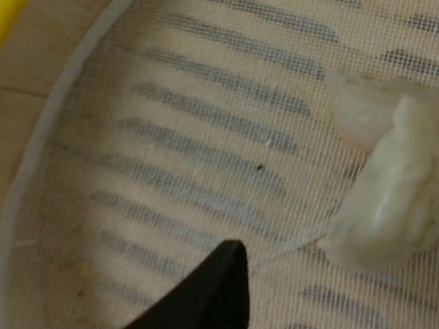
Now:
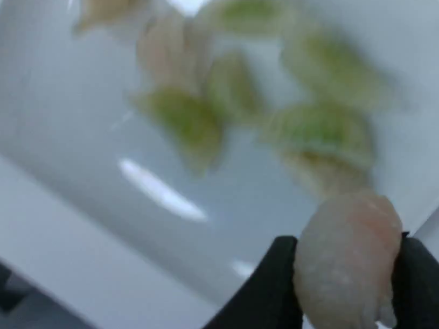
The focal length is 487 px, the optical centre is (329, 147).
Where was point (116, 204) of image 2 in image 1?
out of view
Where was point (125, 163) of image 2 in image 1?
out of view
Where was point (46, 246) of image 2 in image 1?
out of view
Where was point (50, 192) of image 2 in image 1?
out of view
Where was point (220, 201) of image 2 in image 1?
out of view
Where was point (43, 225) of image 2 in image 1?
out of view
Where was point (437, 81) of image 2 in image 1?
out of view
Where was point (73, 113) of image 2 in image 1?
out of view
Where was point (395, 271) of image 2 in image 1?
on the gripper
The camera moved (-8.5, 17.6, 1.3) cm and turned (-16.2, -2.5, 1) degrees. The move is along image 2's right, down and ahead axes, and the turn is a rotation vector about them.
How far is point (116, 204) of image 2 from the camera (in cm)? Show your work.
In image 1: out of view, so can't triangulate
Estimated depth ≈ 28.2 cm
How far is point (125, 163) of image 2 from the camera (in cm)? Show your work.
In image 1: out of view, so can't triangulate
Estimated depth ≈ 27.3 cm
